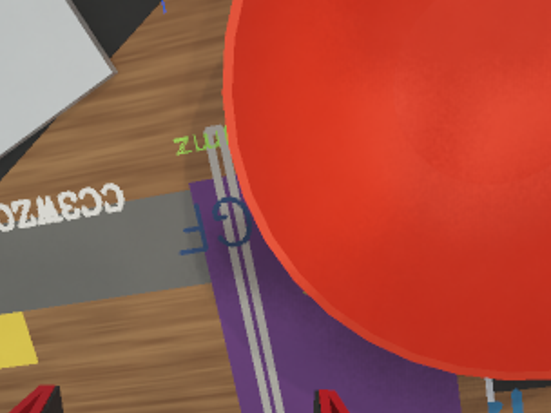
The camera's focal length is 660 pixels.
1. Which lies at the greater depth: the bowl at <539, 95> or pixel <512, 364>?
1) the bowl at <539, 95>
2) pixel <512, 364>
1
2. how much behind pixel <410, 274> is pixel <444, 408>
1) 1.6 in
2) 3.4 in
1
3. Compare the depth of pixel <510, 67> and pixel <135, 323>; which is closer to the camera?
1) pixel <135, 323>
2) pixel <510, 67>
2
